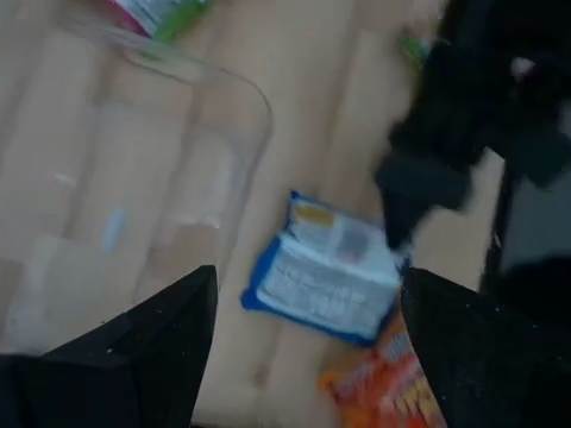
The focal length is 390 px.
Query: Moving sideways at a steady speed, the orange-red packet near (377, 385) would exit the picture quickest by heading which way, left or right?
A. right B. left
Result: A
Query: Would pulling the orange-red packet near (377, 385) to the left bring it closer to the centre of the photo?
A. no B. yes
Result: B
